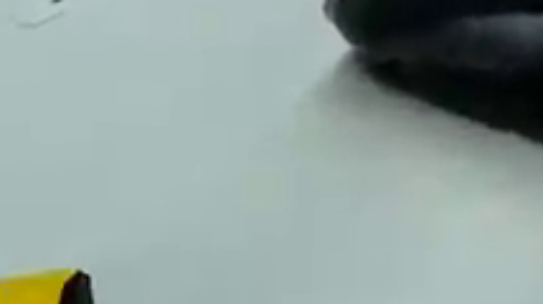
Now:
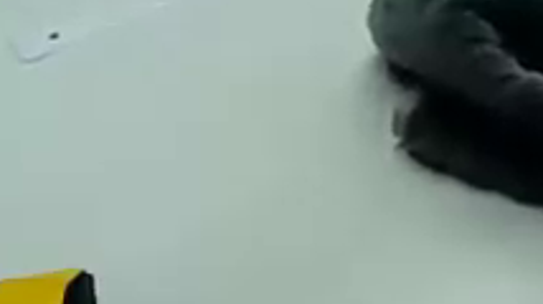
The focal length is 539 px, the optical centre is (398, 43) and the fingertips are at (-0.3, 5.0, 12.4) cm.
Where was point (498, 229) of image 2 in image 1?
[510, 179]
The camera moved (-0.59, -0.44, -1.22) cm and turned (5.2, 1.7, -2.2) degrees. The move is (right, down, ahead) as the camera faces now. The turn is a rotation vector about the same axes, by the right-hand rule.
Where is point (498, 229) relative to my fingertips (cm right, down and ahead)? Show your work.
Match in image 1: (510, 179)
Lens distortion: too large to triangulate
Depth ≈ 20.0 cm
Right of the camera ≈ 3.9 cm
Down from the camera ≈ 7.3 cm
Offset = (right, down, depth) - fingertips = (3.9, 7.3, 20.0) - (-0.3, 5.0, 12.4) = (4.2, 2.3, 7.6) cm
Between the fingers? no
